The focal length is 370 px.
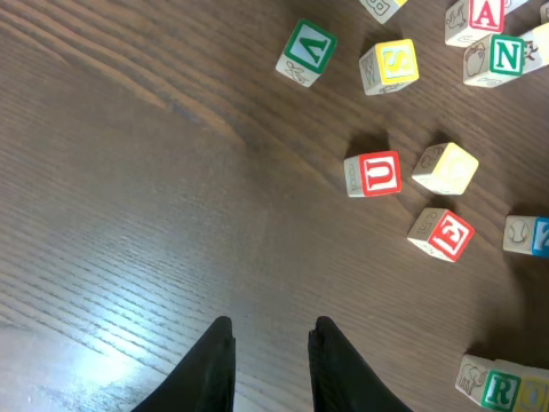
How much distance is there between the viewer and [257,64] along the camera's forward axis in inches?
11.06

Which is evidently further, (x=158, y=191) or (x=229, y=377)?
(x=158, y=191)

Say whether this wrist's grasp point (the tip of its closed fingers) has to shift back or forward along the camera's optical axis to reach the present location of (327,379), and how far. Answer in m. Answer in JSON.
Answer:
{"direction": "back", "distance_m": 0.025}

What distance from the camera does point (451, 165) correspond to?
10.87 inches

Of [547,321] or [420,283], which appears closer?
[420,283]

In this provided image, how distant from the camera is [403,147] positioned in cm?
30.3

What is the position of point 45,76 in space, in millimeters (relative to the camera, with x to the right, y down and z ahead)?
(-160, -91, 255)

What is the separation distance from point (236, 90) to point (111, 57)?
9.1 centimetres

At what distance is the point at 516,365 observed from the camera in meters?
0.312

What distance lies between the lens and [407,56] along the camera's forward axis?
269mm

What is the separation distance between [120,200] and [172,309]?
0.088 m

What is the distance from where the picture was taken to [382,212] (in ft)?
0.986

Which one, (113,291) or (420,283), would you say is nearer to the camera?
(113,291)

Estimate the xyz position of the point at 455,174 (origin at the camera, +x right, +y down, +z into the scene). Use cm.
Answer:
(13.5, -2.3, 27.7)

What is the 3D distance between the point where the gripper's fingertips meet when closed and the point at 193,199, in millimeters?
192

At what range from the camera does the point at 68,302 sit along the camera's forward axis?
260 mm

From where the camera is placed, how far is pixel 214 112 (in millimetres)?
276

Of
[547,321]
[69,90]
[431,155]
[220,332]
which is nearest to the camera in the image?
[220,332]

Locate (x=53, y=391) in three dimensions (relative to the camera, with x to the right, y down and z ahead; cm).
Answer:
(-15.8, 13.2, 25.9)

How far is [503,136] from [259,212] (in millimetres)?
221

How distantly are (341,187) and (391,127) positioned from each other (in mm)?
64

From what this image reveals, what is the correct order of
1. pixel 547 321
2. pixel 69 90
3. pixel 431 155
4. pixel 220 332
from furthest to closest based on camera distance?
pixel 547 321, pixel 431 155, pixel 69 90, pixel 220 332

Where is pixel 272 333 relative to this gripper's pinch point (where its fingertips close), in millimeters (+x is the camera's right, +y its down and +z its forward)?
(1, 65, 191)

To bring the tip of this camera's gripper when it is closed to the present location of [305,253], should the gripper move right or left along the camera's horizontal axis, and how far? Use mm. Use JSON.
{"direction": "right", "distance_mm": 27}

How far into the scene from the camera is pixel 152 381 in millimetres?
271

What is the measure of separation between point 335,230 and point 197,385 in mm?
241

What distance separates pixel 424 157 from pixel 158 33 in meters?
0.224
